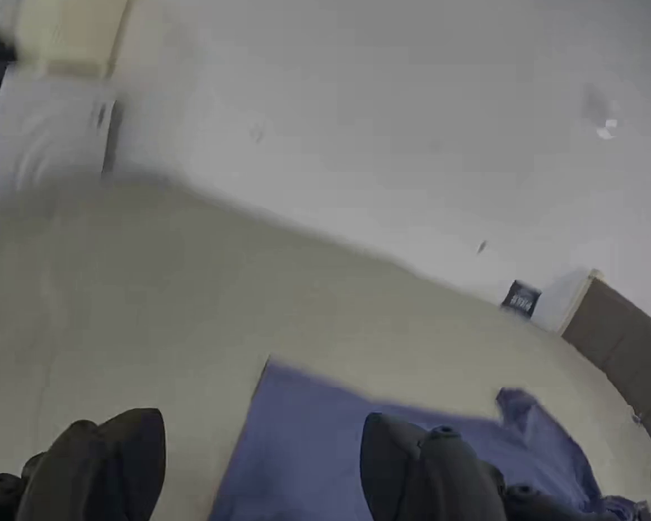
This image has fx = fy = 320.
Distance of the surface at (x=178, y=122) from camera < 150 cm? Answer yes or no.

Yes

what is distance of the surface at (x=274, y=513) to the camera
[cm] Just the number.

23.0

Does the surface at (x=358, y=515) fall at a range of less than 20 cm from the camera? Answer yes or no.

No

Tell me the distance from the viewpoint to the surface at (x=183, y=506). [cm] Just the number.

20.2

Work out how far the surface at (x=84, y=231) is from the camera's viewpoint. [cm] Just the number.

52.4

